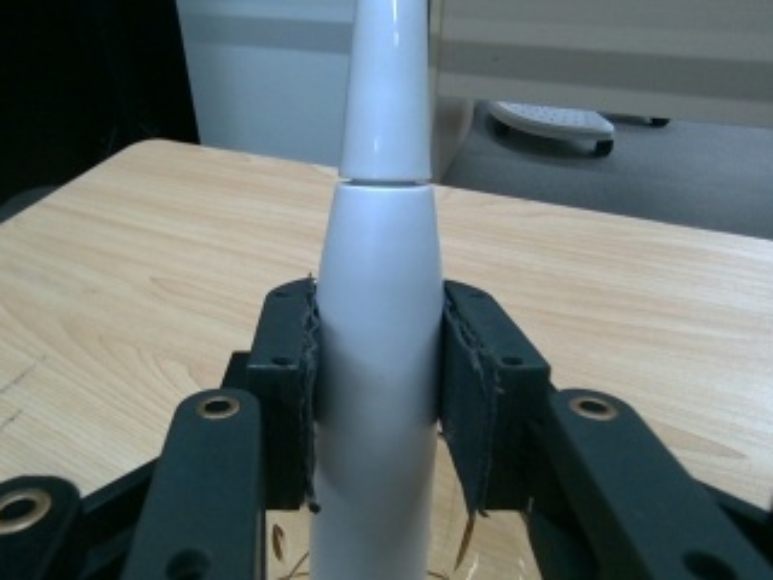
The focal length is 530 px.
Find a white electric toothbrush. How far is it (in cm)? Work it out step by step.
Pixel: (378, 283)
Opposite edges: (317, 288), (443, 291)
Apparent size = sqrt((443 - 317)**2 + (291 - 288)**2) = 126 px
True size ~ 2.2 cm
Distance from the camera = focal length * true size / apparent size = 530 * 2.2 / 126 = 9.3 cm
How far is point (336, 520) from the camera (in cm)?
10.0
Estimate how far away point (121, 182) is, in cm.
45.4
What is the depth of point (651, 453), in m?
0.06
